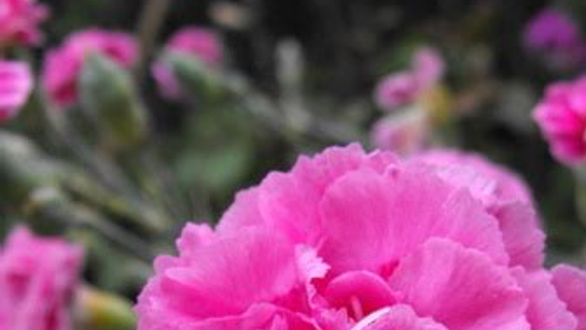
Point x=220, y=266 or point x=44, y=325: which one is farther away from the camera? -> point x=44, y=325
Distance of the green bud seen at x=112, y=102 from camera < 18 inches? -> yes
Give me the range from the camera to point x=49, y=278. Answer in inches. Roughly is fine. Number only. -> 11
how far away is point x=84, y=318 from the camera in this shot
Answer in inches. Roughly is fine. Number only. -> 11
